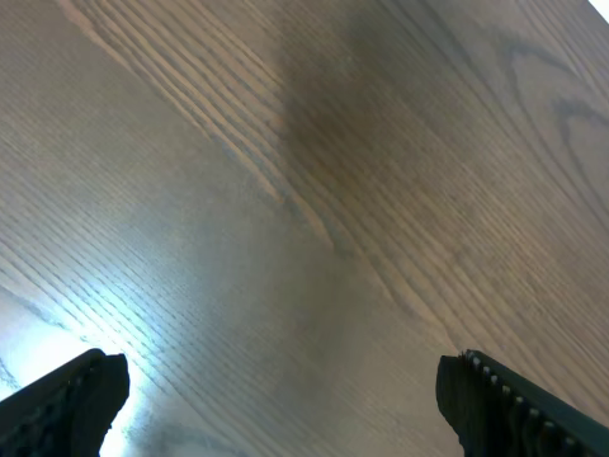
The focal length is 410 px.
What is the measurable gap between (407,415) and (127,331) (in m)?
0.260

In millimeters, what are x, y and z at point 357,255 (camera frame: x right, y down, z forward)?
(46, 24, 368)

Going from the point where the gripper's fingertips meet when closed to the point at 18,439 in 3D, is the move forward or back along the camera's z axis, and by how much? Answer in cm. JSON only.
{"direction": "back", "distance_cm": 3.2}

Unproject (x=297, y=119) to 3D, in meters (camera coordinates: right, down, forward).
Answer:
(-0.007, -0.093, 0.354)

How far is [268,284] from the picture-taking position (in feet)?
1.153

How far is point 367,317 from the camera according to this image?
37.1cm

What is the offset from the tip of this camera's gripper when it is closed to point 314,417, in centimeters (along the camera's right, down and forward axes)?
(1.3, 13.2, 26.7)

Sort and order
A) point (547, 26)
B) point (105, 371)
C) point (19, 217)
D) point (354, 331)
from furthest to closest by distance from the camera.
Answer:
point (547, 26) → point (354, 331) → point (19, 217) → point (105, 371)

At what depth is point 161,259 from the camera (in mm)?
332

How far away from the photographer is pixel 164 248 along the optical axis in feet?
1.090

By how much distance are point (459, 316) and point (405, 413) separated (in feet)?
0.336

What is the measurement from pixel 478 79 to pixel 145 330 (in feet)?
1.223

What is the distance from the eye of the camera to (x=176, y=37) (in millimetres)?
331

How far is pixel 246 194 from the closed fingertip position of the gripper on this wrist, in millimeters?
262

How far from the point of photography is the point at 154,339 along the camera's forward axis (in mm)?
332

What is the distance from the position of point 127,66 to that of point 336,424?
35.2cm

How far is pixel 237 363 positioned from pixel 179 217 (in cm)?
13.2

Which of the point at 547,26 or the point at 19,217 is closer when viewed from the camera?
the point at 19,217

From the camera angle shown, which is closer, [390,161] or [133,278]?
[133,278]

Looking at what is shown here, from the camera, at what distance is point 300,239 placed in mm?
357

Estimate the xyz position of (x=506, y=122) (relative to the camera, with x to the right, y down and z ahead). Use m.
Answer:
(0.192, -0.101, 0.398)

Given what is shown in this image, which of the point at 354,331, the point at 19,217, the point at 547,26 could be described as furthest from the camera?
the point at 547,26

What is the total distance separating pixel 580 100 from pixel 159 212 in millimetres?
415

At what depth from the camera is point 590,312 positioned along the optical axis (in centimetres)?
42.3

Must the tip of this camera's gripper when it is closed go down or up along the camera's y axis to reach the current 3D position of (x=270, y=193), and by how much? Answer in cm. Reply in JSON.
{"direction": "up", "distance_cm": 6.4}

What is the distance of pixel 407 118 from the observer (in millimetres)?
376

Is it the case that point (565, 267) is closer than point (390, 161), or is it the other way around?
point (390, 161)
